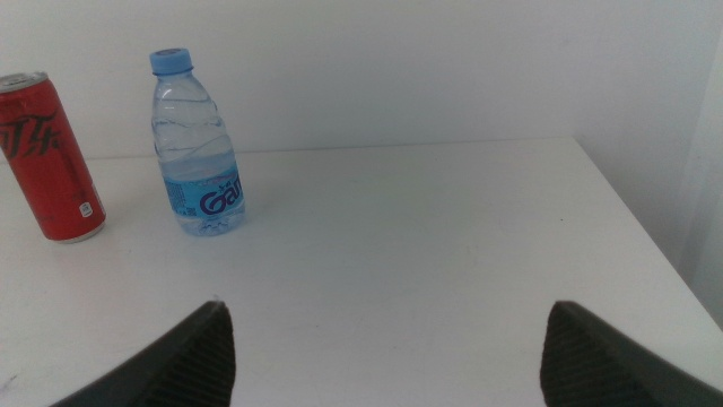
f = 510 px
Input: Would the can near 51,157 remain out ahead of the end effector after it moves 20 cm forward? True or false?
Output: True
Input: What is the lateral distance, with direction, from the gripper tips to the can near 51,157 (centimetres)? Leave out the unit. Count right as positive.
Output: -27.7
